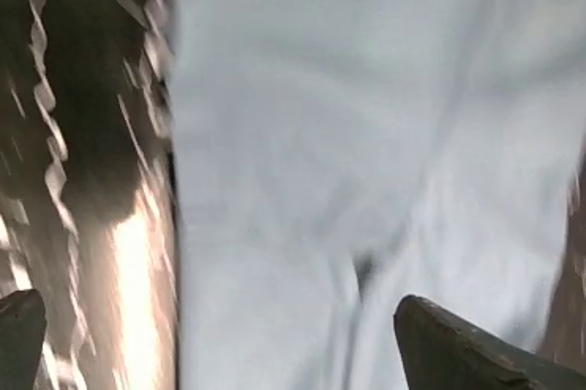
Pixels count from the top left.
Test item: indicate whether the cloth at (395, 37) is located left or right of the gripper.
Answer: Right
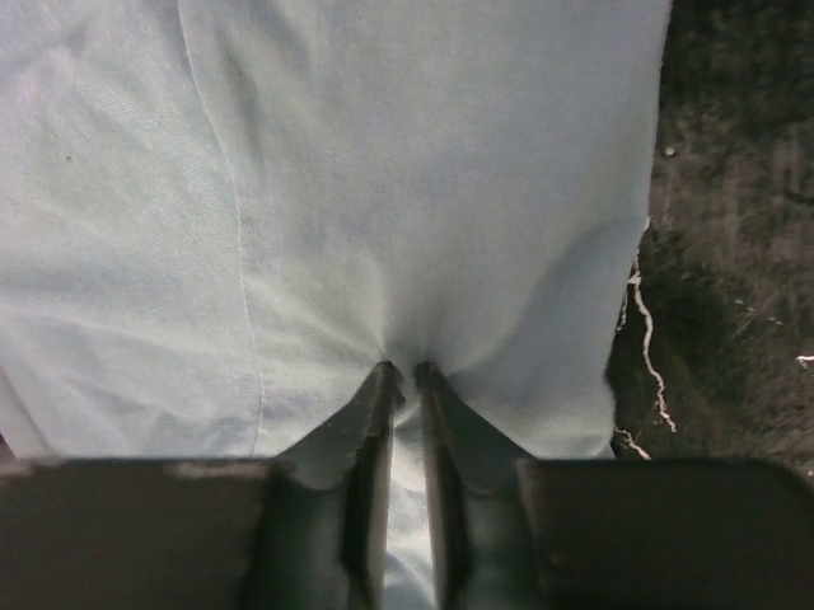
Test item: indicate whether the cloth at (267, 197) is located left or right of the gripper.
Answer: Left
